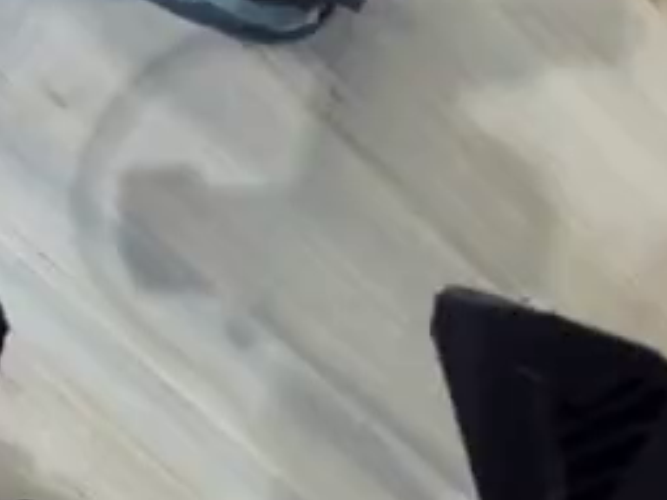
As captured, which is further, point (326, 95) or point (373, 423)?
point (373, 423)

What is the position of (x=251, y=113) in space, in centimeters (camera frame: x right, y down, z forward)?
(-3.8, -6.3, 43.8)

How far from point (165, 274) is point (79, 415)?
87 mm

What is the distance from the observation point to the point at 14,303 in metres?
0.452

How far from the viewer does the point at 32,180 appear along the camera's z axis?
43.7 centimetres

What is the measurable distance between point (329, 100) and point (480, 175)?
79 mm

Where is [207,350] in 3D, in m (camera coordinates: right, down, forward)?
(-0.063, 0.050, 0.467)

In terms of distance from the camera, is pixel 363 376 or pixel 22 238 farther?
pixel 363 376

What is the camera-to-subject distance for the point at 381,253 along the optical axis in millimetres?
461

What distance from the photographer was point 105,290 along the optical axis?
17.89 inches

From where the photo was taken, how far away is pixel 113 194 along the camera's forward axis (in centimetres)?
44.2

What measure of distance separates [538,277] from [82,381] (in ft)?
0.748

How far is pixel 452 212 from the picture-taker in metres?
0.458

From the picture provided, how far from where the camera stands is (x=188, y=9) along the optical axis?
0.343 metres

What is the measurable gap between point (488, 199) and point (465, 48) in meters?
0.071

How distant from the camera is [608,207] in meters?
0.464

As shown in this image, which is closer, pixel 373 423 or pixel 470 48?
pixel 470 48

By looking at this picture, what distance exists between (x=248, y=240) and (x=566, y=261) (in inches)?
5.94

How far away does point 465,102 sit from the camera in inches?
17.52

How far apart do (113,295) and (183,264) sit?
38mm

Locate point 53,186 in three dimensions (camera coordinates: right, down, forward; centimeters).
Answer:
(-13.3, -3.0, 43.9)
